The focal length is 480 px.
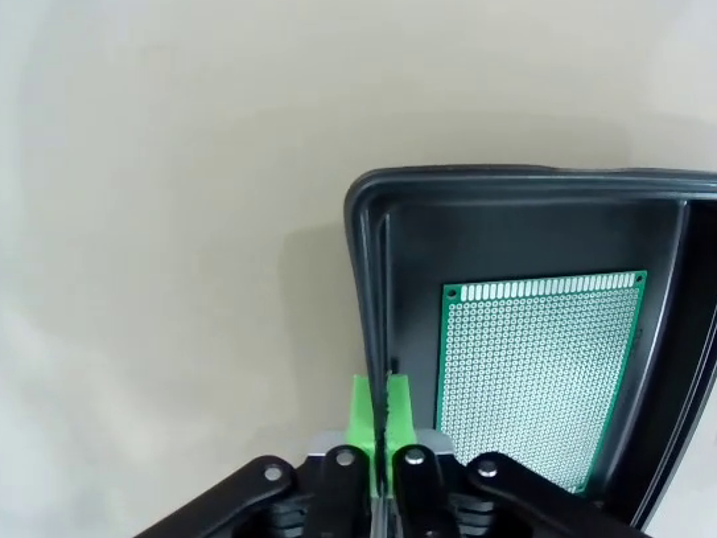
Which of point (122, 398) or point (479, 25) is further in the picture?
point (122, 398)

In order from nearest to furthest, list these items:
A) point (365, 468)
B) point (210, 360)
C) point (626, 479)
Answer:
point (365, 468) → point (210, 360) → point (626, 479)

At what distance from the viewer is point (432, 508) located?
95 millimetres

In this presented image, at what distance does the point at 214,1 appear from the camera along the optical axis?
11.9cm

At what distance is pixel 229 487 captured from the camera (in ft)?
0.339

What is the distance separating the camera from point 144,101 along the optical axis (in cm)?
12.9

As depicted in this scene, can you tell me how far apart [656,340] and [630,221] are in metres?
0.057

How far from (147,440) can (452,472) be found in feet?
0.441

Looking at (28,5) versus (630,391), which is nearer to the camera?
(28,5)

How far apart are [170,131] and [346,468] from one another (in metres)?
0.108

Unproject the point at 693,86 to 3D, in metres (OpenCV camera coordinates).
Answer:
(0.119, -0.065, 0.130)

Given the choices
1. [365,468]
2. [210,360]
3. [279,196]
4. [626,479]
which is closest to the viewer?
[365,468]

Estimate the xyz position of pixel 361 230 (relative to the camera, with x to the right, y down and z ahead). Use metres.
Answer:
(0.001, -0.009, 0.113)

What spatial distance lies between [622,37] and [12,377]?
272mm

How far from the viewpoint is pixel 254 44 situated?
0.125 metres

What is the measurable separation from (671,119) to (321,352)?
0.150 m

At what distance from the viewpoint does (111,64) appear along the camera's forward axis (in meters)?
0.124

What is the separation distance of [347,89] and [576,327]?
0.378 feet

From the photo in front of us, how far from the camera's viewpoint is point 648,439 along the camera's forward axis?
17.3 cm

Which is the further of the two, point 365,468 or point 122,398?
point 122,398

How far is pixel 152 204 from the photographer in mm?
142

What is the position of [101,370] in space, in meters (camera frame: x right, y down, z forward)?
(-0.102, 0.040, 0.166)

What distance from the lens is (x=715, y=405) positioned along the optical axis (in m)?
0.190
